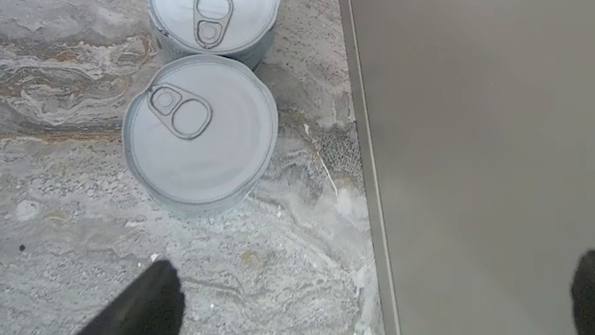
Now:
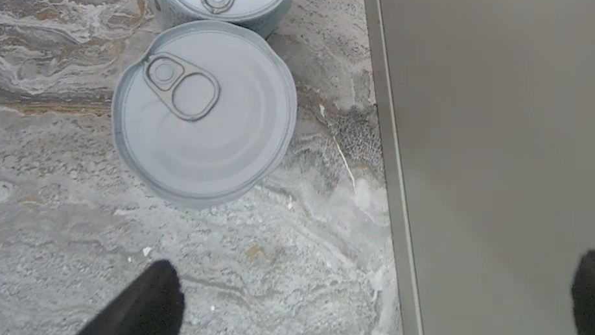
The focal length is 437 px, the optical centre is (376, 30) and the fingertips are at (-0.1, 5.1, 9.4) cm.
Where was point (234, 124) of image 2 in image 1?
[225, 141]
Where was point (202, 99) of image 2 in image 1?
[197, 121]
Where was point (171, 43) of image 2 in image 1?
[170, 75]
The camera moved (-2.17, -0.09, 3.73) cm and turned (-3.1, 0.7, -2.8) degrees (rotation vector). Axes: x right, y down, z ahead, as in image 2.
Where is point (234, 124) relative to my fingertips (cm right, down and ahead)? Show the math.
In image 1: (225, 141)
Lens distortion: small
With the camera's turn undone = (225, 141) rotated by (3.1, -0.7, 2.8) degrees = (216, 109)
Disparity in x = 216 - 234 = -18 px
Pixels from centre = 216 - 376 = -160 px
Depth = (focal length × move right - pixels from centre × move ahead) / disparity = (437 × (-2.17) - (-160) × 3.73) / (-18) = (-948.29 - (-596.8)) / (-18) = -351.49 / (-18) = 19.5 cm
Right of the camera ≈ -6.3 cm
Down from the camera ≈ 3.9 cm
Offset = (right, down, depth) - fingertips = (-6.3, 3.9, 19.5) - (-0.1, 5.1, 9.4) = (-6.2, -1.2, 10.1) cm
Between the fingers? no
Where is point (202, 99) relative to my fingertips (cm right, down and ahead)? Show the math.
In image 1: (197, 121)
Lens distortion: small
With the camera's turn undone = (197, 121) rotated by (3.1, -0.7, 2.8) degrees = (189, 88)
Disparity in x = 189 - 202 = -13 px
Pixels from centre = 189 - 376 = -187 px
Depth = (focal length × move right - pixels from centre × move ahead) / disparity = (437 × (-2.17) - (-187) × 3.73) / (-13) = (-948.29 - (-697.51)) / (-13) = -250.78 / (-13) = 19.3 cm
Right of the camera ≈ -7.7 cm
Down from the camera ≈ 2.8 cm
Offset = (right, down, depth) - fingertips = (-7.7, 2.8, 19.3) - (-0.1, 5.1, 9.4) = (-7.6, -2.3, 9.9) cm
Between the fingers? no
